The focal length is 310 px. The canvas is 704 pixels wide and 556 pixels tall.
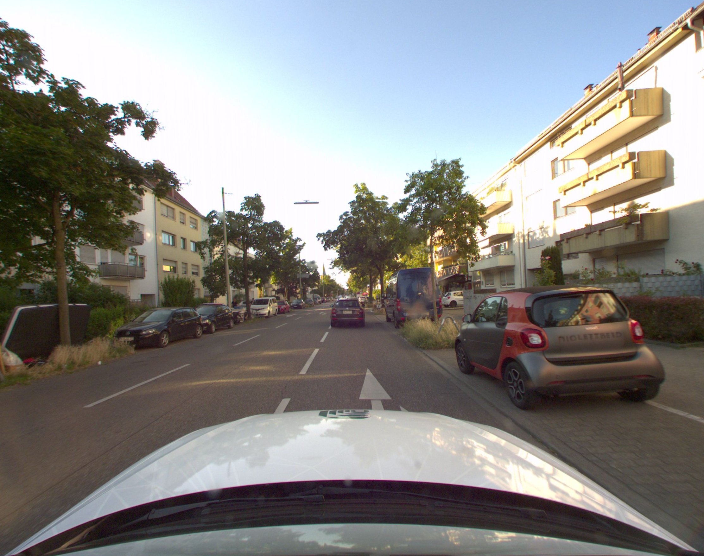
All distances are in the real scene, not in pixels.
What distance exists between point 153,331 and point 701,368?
14.1m

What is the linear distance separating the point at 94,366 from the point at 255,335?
5876 millimetres

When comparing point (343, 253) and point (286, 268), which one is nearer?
point (343, 253)

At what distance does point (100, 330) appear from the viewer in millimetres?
13381

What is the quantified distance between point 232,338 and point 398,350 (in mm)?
7910

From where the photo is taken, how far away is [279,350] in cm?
865

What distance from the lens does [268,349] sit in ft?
29.3

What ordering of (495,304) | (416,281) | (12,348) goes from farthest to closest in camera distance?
(416,281) > (12,348) > (495,304)

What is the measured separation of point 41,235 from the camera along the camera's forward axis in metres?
9.44

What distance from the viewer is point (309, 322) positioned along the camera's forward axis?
18596 millimetres

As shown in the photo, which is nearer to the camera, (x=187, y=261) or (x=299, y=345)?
(x=299, y=345)

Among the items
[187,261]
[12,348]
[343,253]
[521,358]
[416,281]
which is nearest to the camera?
[521,358]

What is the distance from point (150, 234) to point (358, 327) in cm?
2385

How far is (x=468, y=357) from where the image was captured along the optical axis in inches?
223

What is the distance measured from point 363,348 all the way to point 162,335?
778 centimetres

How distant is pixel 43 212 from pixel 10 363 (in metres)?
4.25

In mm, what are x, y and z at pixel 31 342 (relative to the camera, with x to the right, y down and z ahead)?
(-8459, 1676, 7676)

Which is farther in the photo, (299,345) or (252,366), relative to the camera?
(299,345)

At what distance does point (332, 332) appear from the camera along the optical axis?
13.2 meters

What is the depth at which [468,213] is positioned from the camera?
9218 mm

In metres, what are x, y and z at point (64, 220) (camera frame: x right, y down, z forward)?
(-8.33, -1.65, 8.64)

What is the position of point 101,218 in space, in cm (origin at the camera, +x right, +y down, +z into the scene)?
(-826, -192, 988)

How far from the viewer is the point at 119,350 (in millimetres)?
9727
